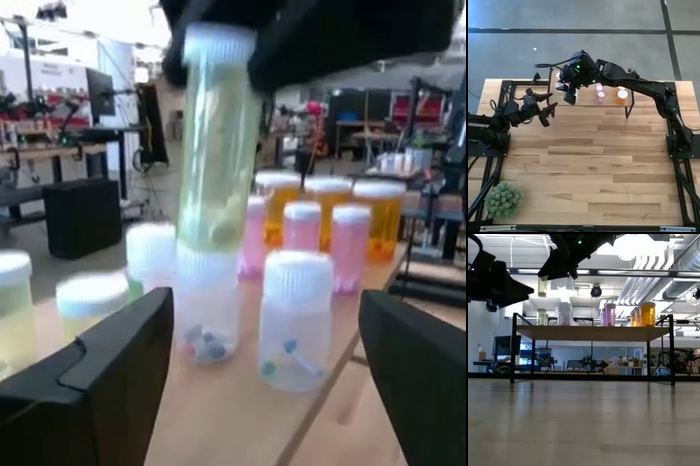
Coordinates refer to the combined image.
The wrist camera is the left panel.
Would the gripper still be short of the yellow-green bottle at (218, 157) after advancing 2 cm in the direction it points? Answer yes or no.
yes

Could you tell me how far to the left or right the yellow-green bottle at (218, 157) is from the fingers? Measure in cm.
left by 1.6 cm

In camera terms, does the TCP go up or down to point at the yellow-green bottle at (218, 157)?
up

